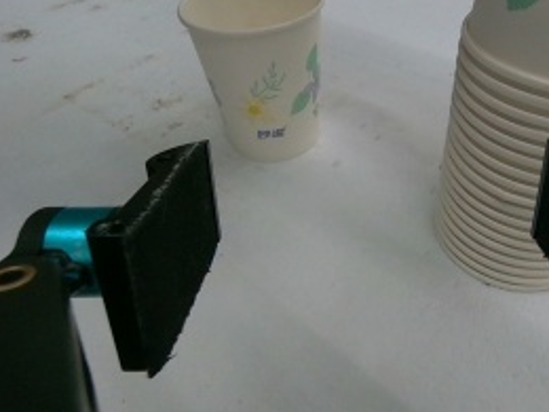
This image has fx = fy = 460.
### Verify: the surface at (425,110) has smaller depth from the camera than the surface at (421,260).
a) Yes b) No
b)

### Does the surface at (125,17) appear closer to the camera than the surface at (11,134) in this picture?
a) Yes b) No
b)

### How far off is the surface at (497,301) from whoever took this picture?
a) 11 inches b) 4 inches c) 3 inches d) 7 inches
d)

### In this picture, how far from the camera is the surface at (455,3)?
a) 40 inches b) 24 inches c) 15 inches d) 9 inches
c)

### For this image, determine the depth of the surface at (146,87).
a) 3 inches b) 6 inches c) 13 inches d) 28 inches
c)

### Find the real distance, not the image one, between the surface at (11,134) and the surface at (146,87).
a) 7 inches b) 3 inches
b)

